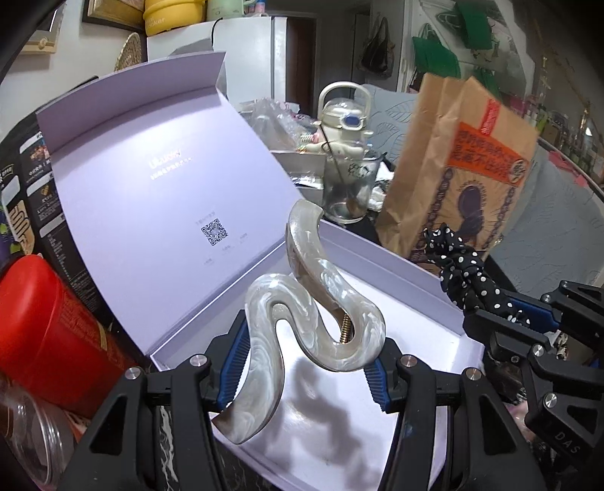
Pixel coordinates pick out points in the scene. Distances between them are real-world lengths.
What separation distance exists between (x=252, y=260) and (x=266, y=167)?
0.349 feet

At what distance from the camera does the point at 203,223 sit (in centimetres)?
18.8

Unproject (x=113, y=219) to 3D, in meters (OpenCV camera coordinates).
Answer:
(-0.153, -0.030, 0.143)

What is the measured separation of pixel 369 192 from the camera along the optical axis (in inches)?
14.49

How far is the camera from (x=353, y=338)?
0.09 metres

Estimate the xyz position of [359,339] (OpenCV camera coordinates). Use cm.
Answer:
(2.4, 3.4, 8.8)

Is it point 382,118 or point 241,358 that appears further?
point 382,118

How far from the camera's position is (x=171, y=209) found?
0.571 ft

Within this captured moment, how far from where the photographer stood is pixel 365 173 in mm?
357

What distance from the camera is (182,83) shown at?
0.19m

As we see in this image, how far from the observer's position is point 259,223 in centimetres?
22.0

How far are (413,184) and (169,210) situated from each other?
0.790 ft

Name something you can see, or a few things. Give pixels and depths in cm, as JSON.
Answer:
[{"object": "pearly wavy hair clip", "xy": [368, 324], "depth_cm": 8.9}, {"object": "open lilac box", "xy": [434, 287], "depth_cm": 21.2}]

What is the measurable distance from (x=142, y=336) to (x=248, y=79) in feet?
2.82

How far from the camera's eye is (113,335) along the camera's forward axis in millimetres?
164

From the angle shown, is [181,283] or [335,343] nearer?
[335,343]

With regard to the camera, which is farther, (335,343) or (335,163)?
(335,163)

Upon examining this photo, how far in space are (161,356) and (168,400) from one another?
0.354 feet
